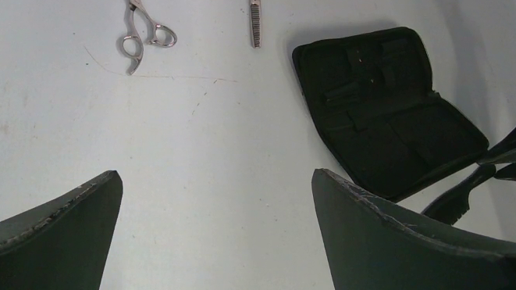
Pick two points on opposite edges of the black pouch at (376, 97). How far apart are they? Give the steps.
True size ≈ 20.4 cm
Opposite edges: (338, 39), (433, 182)
Size in pixels = √((433 - 338)² + (182 - 39)²) = 172 px
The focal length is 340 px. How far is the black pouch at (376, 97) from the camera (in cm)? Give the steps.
Depth = focal length × true size / size in pixels = 340 × 20.4 / 172 = 40.3 cm
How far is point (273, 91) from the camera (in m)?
0.393
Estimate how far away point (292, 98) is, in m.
0.399
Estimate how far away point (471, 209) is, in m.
0.442
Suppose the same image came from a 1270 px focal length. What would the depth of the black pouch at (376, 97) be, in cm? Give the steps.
Depth = focal length × true size / size in pixels = 1270 × 20.4 / 172 = 150.6 cm
